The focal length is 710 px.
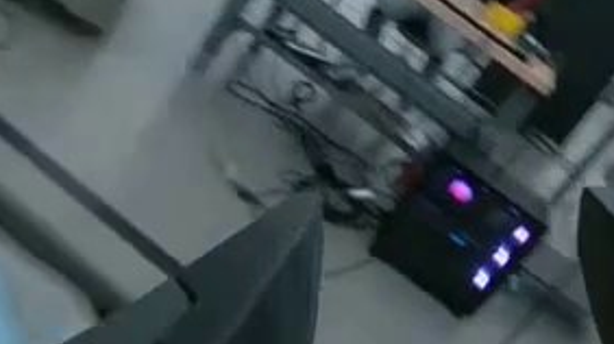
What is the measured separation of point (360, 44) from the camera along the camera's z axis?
2801 millimetres

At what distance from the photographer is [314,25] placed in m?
2.841

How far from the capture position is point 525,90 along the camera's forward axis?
2.713m

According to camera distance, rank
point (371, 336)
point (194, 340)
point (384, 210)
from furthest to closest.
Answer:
point (384, 210)
point (371, 336)
point (194, 340)

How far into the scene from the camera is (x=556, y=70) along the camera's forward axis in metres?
2.899

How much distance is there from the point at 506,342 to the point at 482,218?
491 millimetres

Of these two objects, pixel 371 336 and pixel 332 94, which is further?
pixel 332 94

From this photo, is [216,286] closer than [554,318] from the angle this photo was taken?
Yes

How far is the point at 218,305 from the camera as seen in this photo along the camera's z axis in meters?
0.071

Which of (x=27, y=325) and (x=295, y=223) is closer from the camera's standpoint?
(x=295, y=223)

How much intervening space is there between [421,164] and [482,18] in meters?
0.651

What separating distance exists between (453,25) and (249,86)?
103.5 centimetres

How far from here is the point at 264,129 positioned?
116.58 inches

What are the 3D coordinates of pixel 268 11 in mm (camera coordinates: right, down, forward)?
(-167, -727, 3147)

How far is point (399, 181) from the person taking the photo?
116.63 inches

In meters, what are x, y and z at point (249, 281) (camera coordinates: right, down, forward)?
(-0.006, 0.011, 0.076)

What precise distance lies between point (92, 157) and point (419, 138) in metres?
1.404

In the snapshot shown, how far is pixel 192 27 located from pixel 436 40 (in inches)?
47.48

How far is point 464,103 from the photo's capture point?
9.214 feet

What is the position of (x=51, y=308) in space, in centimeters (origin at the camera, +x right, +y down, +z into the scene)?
(-14.2, 7.5, 42.2)

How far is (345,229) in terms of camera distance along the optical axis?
2.705 m

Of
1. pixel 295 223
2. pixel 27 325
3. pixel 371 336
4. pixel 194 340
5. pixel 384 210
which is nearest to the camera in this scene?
pixel 194 340

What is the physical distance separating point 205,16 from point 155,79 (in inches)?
32.87
